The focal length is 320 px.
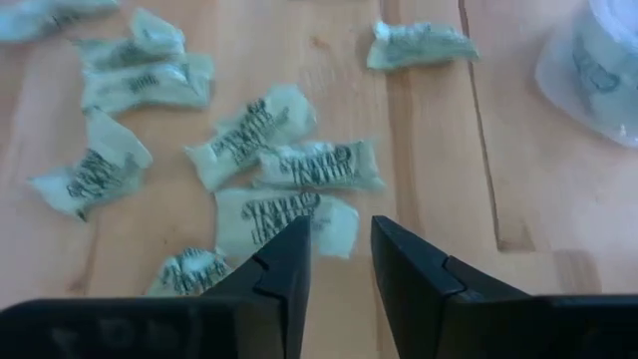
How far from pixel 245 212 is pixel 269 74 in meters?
0.07

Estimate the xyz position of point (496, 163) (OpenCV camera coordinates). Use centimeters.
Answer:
(8.5, -0.7, 15.2)

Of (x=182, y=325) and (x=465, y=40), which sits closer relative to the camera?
(x=182, y=325)

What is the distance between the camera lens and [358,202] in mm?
145

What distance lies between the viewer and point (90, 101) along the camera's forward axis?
0.14 metres

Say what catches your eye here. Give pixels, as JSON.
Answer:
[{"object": "loose wrapper", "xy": [284, 219]}]

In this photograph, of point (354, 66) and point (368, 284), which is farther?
point (354, 66)

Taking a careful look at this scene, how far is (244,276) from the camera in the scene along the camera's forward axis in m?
0.07

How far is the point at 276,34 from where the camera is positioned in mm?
167

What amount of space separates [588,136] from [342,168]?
124 millimetres

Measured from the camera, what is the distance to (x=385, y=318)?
0.435ft

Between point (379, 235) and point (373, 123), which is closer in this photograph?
point (379, 235)

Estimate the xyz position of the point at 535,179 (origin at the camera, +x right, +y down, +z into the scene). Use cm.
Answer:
(10.2, 0.1, 15.0)

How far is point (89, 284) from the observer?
0.13 metres

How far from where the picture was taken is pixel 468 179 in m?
0.15

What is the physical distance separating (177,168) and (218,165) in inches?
0.79

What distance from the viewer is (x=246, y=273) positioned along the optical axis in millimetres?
67

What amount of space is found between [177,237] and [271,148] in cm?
5.6
